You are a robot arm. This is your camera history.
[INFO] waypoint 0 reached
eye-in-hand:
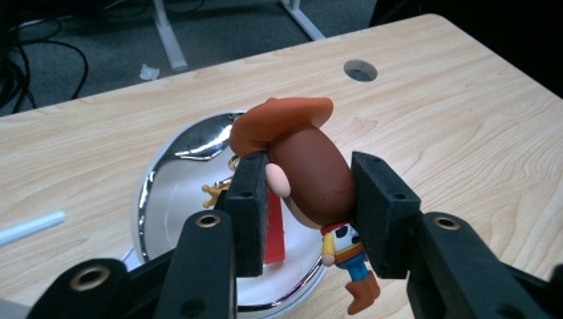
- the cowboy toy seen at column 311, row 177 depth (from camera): 94 mm
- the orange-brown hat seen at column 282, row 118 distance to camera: 101 mm
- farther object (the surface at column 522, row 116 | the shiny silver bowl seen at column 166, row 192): the surface at column 522, row 116
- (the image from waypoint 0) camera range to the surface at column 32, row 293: 218 mm
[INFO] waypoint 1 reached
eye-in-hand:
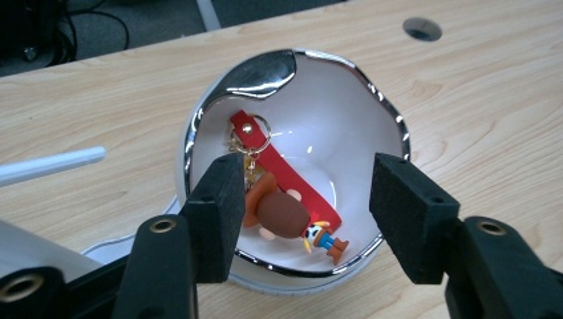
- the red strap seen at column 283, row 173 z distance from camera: 205 mm
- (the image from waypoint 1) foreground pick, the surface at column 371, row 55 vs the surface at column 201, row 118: the surface at column 201, row 118
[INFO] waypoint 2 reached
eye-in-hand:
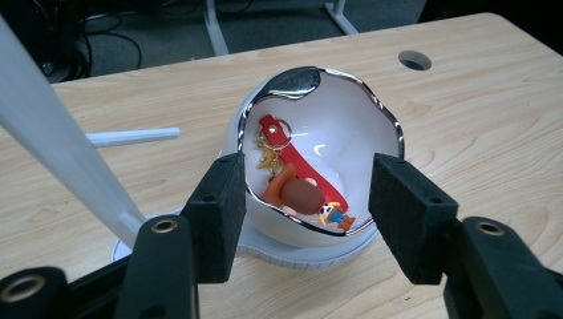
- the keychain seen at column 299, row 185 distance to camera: 227 mm
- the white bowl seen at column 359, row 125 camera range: 251 mm
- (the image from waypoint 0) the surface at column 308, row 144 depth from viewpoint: 100 mm
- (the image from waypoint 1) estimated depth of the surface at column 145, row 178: 242 mm
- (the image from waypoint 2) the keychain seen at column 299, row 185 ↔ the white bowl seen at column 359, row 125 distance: 77 mm
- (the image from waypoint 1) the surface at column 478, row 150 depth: 270 mm
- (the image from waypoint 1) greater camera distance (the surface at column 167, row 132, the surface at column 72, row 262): the surface at column 167, row 132
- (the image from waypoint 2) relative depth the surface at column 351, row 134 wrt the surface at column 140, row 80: -97 mm
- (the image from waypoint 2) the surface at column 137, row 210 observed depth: 175 mm
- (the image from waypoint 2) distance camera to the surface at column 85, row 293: 60 mm
